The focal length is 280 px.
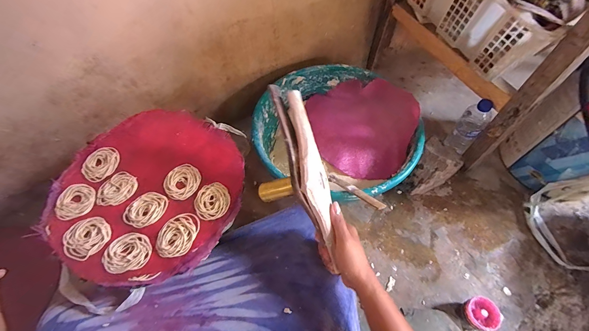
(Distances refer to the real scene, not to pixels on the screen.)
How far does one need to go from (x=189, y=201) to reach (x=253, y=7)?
50.5 centimetres

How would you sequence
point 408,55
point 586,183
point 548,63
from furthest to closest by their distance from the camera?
point 408,55 > point 586,183 > point 548,63

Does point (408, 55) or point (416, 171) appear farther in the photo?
point (408, 55)

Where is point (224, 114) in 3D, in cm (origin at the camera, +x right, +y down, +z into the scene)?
(-23.0, -16.9, 91.3)

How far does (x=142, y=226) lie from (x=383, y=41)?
2.975 ft

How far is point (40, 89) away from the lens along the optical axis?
0.637 meters

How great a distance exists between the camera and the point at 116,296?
0.511 meters

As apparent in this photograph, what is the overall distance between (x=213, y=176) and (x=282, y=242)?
18.4 cm

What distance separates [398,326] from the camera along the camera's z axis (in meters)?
0.391

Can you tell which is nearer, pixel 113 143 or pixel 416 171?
pixel 113 143

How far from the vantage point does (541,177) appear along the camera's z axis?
759 millimetres

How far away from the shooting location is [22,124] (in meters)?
0.666

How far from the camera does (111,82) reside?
0.677 m

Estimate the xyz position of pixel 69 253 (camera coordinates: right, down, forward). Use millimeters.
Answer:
(-388, 151, 477)

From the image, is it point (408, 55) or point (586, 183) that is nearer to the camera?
point (586, 183)

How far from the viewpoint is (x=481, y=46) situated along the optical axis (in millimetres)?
631

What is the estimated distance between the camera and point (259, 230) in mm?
550

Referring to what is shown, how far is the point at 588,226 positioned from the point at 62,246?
49.01 inches

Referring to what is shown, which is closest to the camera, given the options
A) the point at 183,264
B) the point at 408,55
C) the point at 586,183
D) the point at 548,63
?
the point at 183,264

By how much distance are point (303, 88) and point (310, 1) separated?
0.237 m

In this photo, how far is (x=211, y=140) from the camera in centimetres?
58.2

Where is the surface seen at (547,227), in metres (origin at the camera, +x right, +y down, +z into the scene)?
(0.688, 0.167, 0.752)

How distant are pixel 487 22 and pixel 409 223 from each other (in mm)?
506
